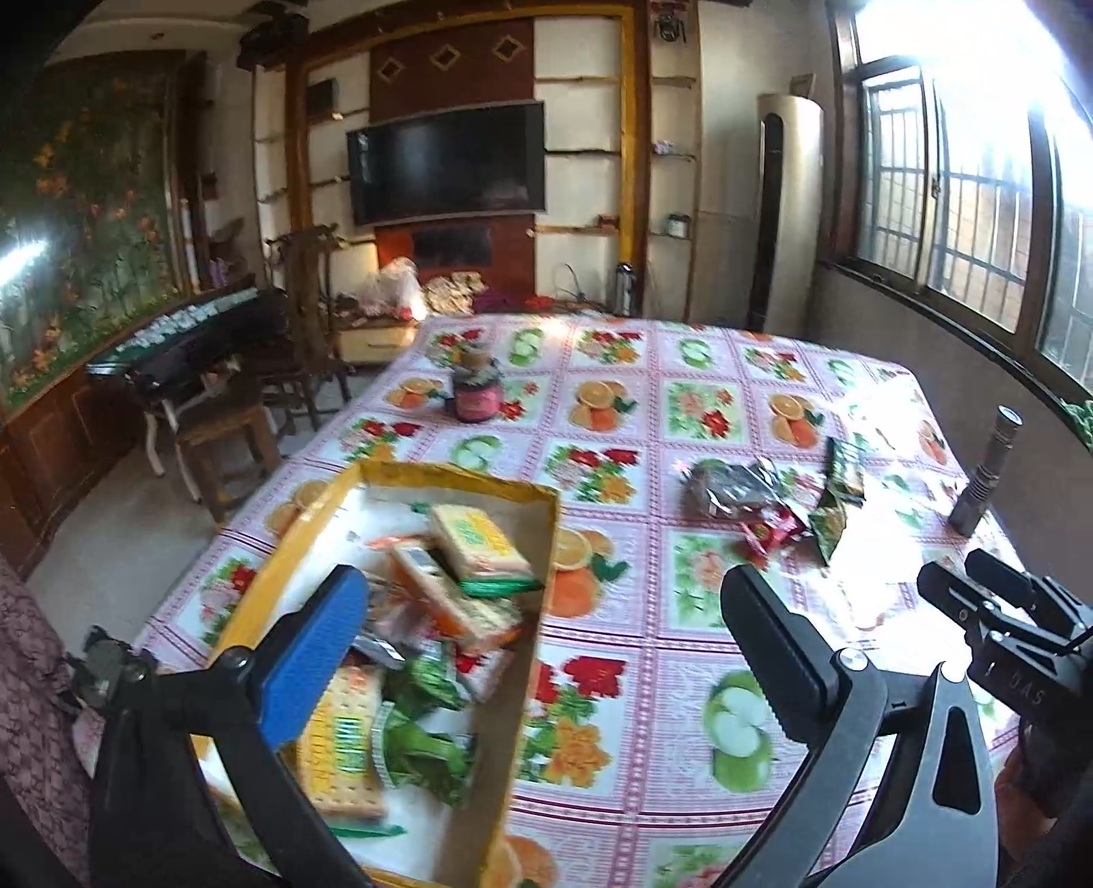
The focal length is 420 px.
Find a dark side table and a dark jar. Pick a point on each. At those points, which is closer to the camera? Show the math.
Dark side table: pixel (199, 349), depth ≈ 117.2 cm
Dark jar: pixel (477, 397), depth ≈ 46.5 cm
Compare the depths: 46.5 < 117.2
Closer: dark jar
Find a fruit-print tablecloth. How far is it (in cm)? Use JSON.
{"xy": [684, 684], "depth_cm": 22.3}
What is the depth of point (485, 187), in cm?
200.6
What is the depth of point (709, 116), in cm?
154.9
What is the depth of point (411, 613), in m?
0.24
